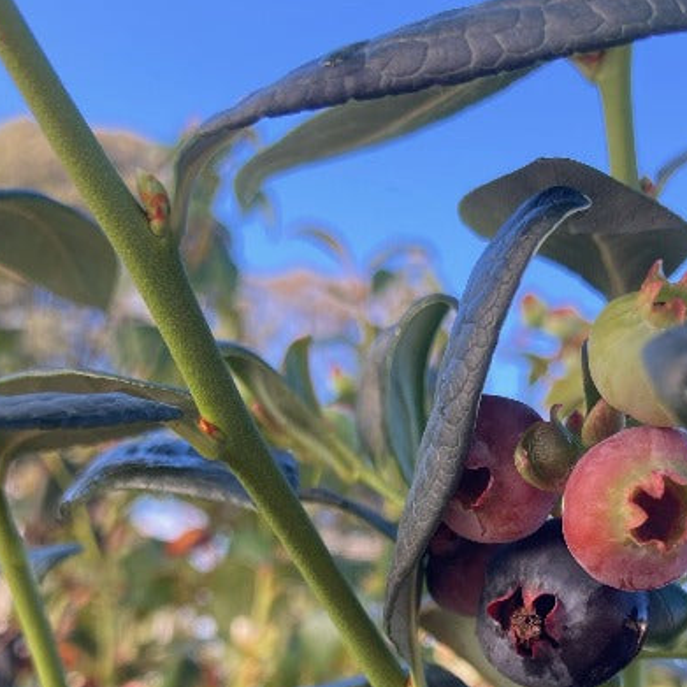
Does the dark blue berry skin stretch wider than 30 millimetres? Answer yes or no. No
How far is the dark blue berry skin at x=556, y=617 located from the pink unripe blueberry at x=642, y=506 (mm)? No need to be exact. 16 millimetres
